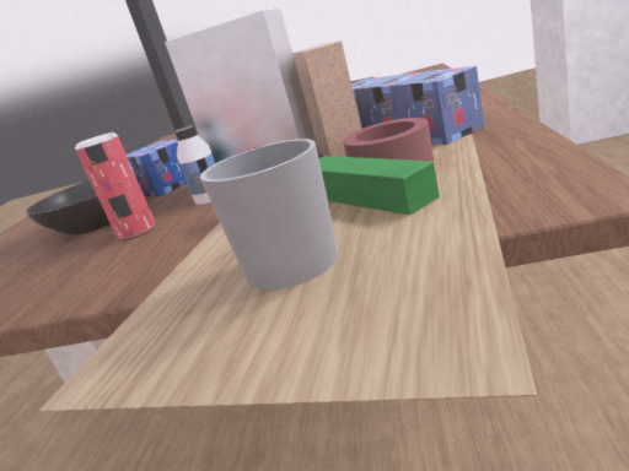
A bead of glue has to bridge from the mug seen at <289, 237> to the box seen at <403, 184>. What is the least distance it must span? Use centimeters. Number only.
4.4

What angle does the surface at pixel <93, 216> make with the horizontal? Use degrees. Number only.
51

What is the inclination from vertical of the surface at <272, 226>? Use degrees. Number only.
3

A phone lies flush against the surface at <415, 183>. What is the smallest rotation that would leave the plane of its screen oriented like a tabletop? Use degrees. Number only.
90

